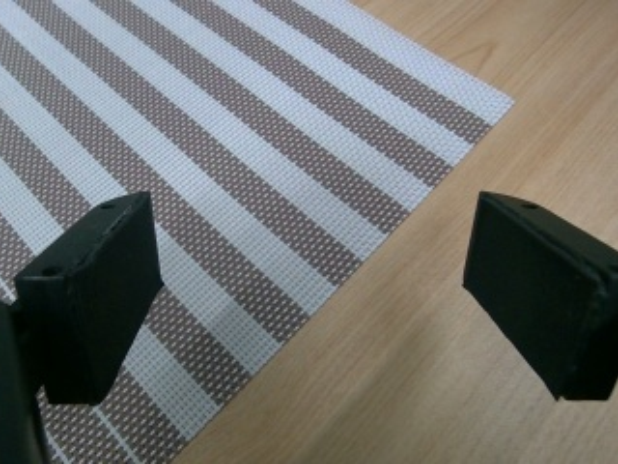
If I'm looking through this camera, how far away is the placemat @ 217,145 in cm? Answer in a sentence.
The camera sees the placemat @ 217,145 at a depth of 14.4 centimeters.
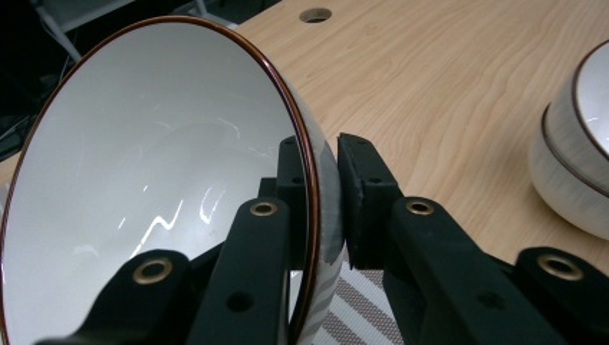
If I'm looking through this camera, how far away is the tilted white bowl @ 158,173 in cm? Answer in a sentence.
The camera sees the tilted white bowl @ 158,173 at a depth of 17.8 centimeters.
